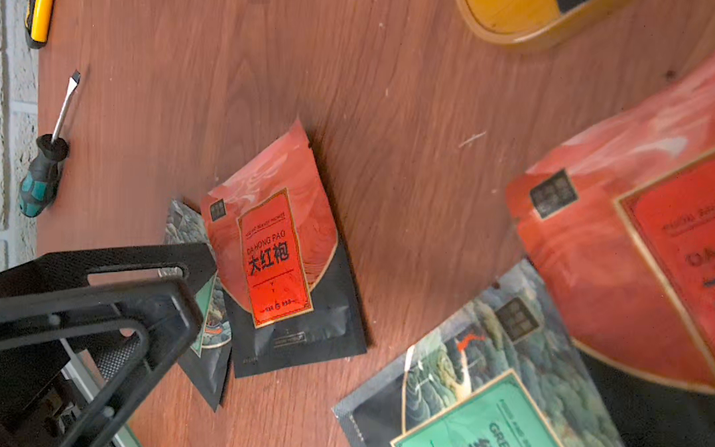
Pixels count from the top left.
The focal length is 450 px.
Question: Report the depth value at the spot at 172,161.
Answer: Around 25.6 cm

